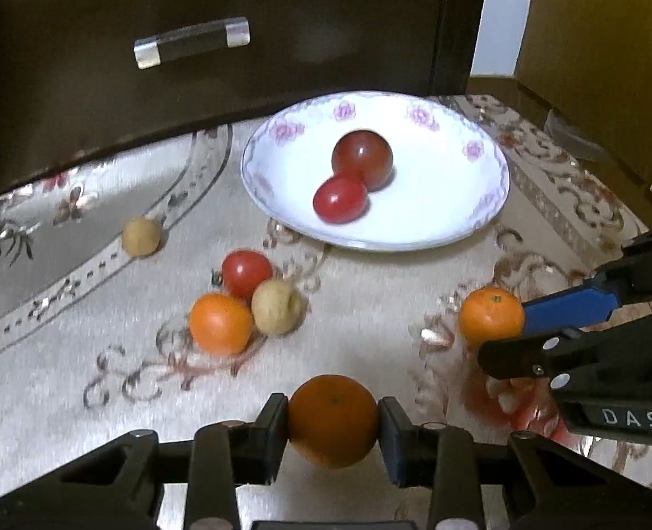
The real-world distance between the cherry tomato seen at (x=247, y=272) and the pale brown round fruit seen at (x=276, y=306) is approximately 2.8 cm.
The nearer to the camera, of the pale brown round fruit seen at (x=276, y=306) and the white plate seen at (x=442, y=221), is the pale brown round fruit.
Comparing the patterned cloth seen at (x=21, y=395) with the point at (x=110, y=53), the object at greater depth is the point at (x=110, y=53).
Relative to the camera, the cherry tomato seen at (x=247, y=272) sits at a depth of 22.2 cm.
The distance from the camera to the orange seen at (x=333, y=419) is 13.0 cm.
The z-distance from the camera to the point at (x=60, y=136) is 29.9 cm.
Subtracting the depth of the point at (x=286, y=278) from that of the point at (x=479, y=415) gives -6.1 cm.
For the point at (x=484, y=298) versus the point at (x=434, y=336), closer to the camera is the point at (x=484, y=298).
